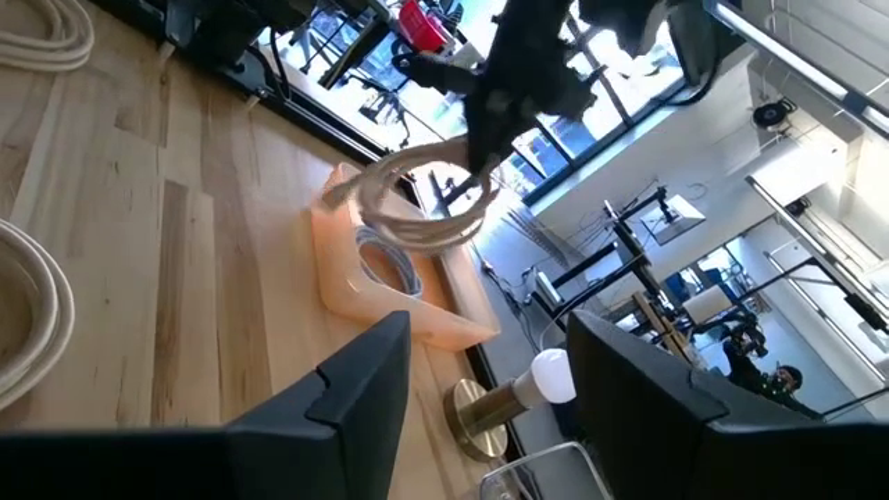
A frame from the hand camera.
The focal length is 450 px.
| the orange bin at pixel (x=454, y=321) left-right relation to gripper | left |
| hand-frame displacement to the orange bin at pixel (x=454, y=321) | left: 1.1 cm; down: 21.6 cm; forward: 38.8 cm |
